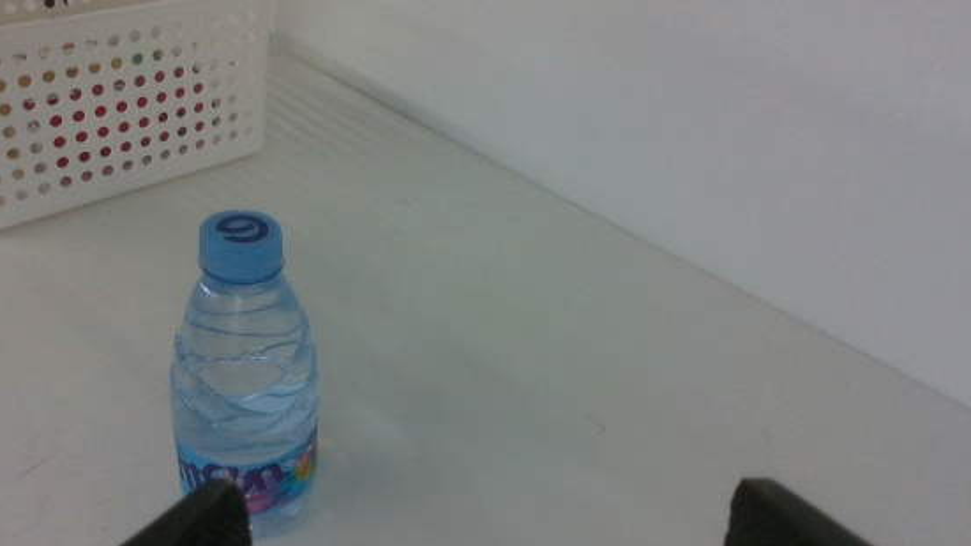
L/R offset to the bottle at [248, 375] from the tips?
Approximately 8.8 cm left.
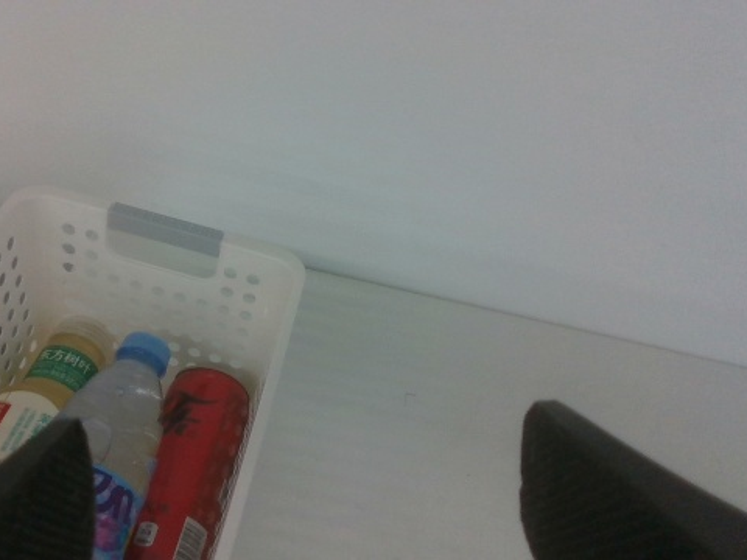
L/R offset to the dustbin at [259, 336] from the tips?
Approximately 2.5 cm left.
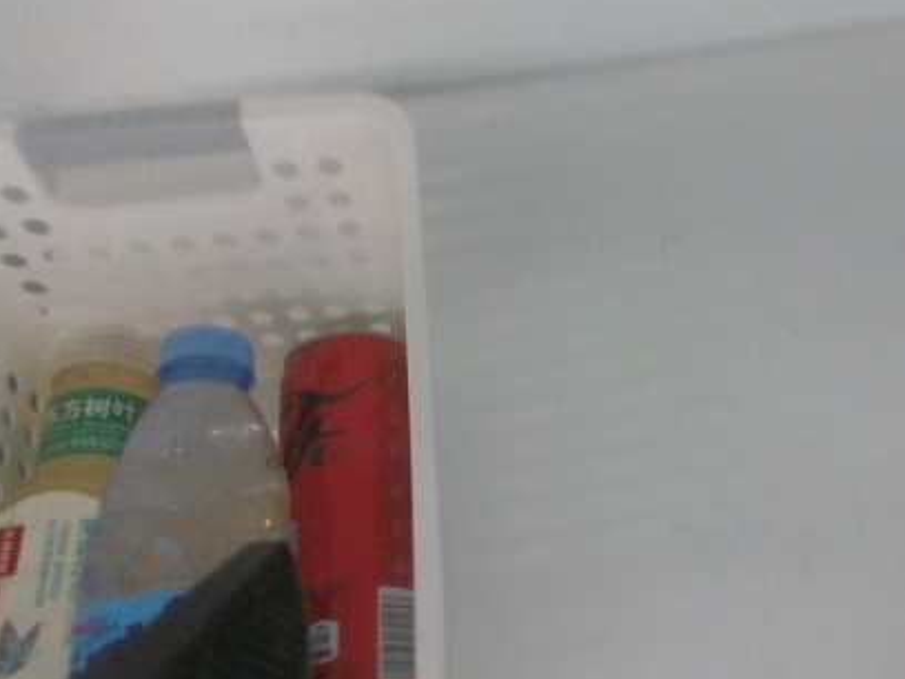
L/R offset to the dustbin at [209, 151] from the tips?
Approximately 13.0 cm left.
